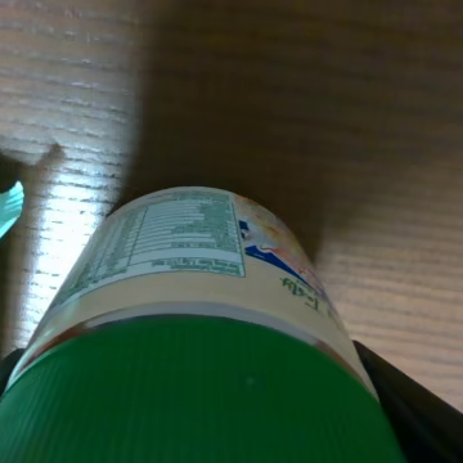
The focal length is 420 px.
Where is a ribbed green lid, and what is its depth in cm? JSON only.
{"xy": [165, 387], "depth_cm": 5.4}
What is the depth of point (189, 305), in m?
0.07
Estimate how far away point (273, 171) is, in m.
0.11
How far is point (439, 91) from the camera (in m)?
0.10
